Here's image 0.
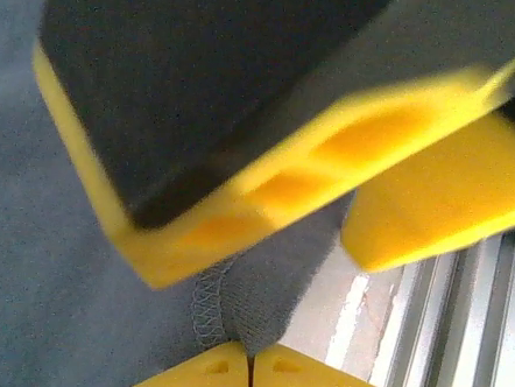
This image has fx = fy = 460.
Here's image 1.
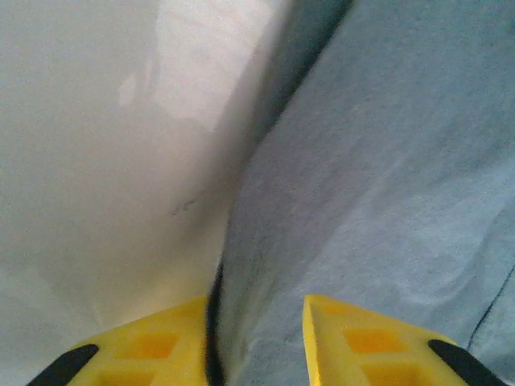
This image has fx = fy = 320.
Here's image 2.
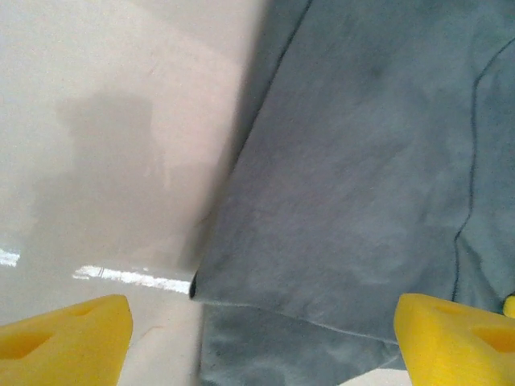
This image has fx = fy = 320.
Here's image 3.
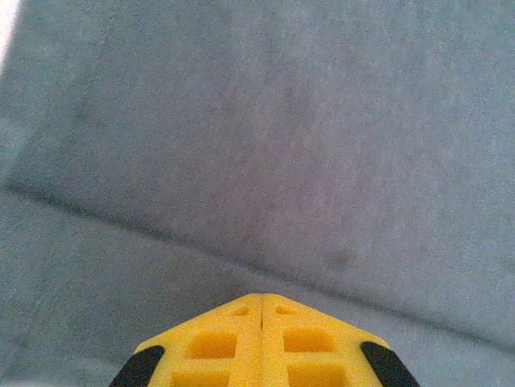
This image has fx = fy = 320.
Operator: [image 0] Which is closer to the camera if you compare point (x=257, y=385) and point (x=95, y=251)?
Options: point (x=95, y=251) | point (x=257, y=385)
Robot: point (x=257, y=385)
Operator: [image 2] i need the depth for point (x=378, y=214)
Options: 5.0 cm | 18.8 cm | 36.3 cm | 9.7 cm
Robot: 18.8 cm
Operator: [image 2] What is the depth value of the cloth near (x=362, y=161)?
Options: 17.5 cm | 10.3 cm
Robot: 17.5 cm
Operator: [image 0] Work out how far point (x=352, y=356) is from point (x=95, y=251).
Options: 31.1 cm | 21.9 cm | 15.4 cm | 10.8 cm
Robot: 10.8 cm
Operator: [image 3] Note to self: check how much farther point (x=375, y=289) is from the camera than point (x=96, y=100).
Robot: 2.4 cm
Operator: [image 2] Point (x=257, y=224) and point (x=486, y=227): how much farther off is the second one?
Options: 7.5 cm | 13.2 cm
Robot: 7.5 cm
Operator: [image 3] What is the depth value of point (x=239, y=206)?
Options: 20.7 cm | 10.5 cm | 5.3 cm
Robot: 10.5 cm
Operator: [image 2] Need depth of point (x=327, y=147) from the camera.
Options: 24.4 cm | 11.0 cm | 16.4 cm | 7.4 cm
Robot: 16.4 cm
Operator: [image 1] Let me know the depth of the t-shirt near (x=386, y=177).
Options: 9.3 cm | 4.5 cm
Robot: 9.3 cm
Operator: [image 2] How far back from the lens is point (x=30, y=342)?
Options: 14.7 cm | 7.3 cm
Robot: 7.3 cm
